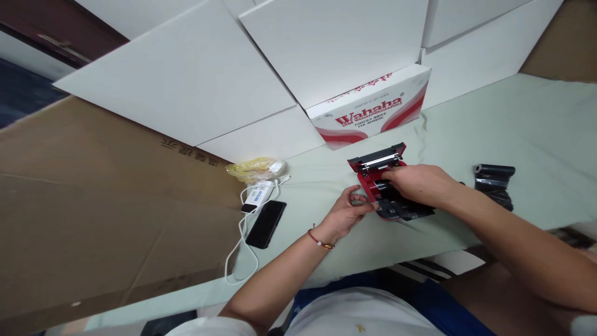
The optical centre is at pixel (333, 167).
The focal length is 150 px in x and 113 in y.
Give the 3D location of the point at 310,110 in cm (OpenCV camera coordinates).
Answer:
(-6.4, -21.5, 41.5)

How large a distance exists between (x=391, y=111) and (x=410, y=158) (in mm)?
194

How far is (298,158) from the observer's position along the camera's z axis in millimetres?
595

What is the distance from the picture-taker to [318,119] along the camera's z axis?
39.7 centimetres

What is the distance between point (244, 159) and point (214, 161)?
8.7cm

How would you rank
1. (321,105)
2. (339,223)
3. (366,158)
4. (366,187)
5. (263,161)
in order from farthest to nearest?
(263,161)
(321,105)
(366,187)
(366,158)
(339,223)

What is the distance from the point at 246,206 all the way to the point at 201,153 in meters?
0.265

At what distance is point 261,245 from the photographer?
422 millimetres

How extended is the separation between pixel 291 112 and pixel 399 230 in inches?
19.09

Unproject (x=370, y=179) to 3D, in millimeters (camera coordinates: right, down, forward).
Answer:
(96, 37, 377)

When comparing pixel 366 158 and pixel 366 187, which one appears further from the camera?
pixel 366 187

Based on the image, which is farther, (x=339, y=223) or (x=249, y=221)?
(x=249, y=221)

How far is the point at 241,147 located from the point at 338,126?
34.0cm

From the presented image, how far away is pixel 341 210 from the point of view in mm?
283

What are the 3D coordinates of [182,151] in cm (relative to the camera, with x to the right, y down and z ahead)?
(-41.9, -6.3, 41.0)

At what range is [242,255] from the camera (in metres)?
0.425

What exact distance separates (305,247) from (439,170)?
28.6 centimetres

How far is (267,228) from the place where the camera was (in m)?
0.445

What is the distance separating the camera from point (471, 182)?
355mm

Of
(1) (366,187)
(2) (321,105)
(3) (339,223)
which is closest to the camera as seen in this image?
(3) (339,223)

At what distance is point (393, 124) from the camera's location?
0.501 metres

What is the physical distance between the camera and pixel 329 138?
0.483m
